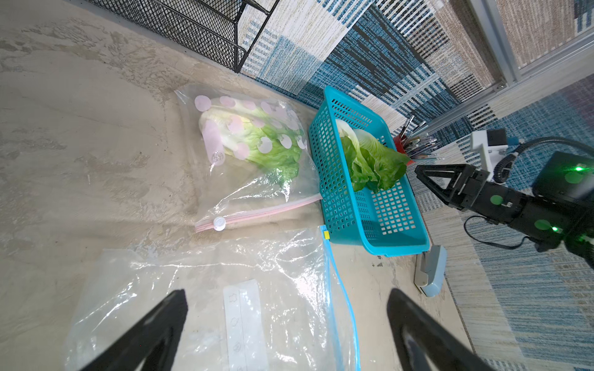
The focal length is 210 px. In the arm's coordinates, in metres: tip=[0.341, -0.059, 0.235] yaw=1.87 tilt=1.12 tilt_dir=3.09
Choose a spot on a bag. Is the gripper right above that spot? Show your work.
Bag: pixel (254, 172)
Where the gripper would land: (182, 308)
Gap right in the image ≈ 0.057 m
Gap up in the image ≈ 0.177 m
Image right, in the arm's axes = (cos(yaw), sin(yaw)) = (cos(1.87), sin(1.87)) = (-0.295, 0.956)
Image up, in the arm's axes = (-sin(yaw), cos(yaw)) = (-0.956, -0.295)
Move = gap right × image right + gap up × image up = 0.057 × (-0.295, 0.956) + 0.177 × (-0.956, -0.295) = (-0.186, 0.002) m
Target = tip + move = (0.341, -0.059) + (-0.186, 0.002) = (0.155, -0.057) m
Distance to move = √((-0.186)² + 0.002²) = 0.186 m
Lined up (within 0.02 m)? 0.186 ≥ 0.02, so no
